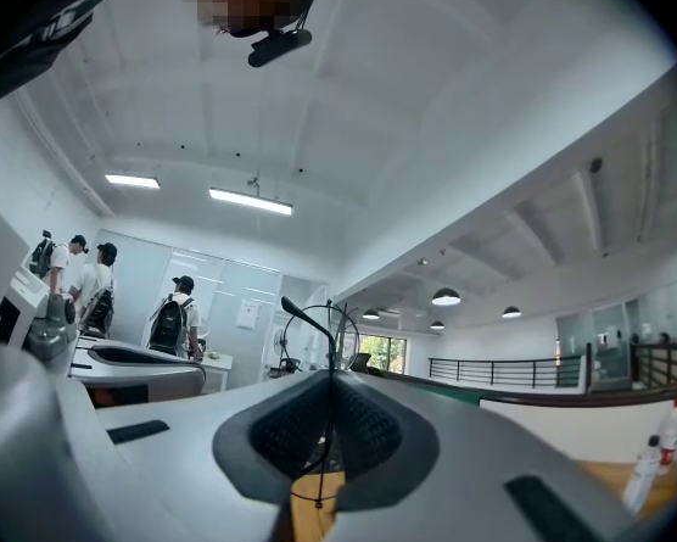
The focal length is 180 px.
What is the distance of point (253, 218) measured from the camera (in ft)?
11.102

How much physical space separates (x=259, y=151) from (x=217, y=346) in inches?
124.07

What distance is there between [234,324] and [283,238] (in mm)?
1850

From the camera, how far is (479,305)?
17.340 feet

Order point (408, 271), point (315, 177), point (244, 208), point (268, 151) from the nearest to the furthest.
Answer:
1. point (268, 151)
2. point (315, 177)
3. point (244, 208)
4. point (408, 271)

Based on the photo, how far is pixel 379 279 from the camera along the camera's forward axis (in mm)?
2467

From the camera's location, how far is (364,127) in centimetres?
204.5

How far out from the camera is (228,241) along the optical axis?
3091 mm

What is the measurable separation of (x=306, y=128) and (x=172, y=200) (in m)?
3.096

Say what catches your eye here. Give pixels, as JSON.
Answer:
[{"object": "thin wire glasses", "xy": [308, 318]}]

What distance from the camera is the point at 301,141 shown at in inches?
90.30

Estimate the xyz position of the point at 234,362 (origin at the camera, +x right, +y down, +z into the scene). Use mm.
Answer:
(-1671, 1459, 2485)

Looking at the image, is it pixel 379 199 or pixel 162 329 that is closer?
pixel 162 329

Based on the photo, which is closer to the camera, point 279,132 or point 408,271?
point 279,132

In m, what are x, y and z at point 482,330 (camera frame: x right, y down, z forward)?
(4.793, 1.902, 5.016)

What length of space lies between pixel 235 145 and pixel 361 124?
73.78 inches

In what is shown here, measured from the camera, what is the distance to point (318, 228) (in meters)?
3.853

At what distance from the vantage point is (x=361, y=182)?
286.2 cm
